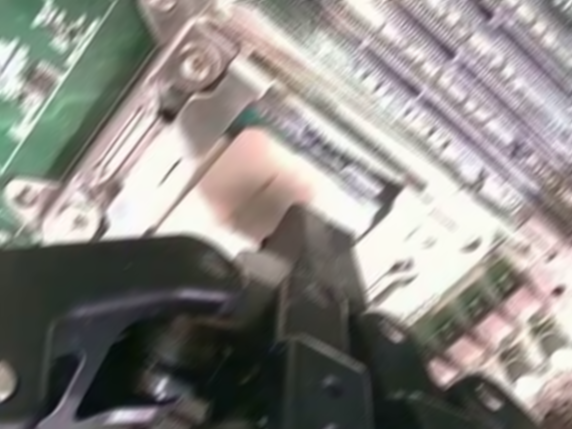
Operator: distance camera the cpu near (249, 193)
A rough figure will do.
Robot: 16cm
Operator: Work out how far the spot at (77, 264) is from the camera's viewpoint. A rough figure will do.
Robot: 9cm
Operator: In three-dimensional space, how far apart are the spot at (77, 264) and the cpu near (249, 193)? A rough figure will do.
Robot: 7cm
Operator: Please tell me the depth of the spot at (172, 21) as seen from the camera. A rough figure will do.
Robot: 14cm
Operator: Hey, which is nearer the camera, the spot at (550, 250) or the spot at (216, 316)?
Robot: the spot at (216, 316)
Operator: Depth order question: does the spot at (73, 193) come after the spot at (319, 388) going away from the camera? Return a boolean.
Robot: true
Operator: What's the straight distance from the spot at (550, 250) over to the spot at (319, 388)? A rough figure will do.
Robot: 12cm
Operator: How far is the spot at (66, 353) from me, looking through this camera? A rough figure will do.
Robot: 9cm
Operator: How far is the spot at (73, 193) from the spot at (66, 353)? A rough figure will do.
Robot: 8cm
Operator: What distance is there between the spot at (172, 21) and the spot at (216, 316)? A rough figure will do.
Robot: 7cm
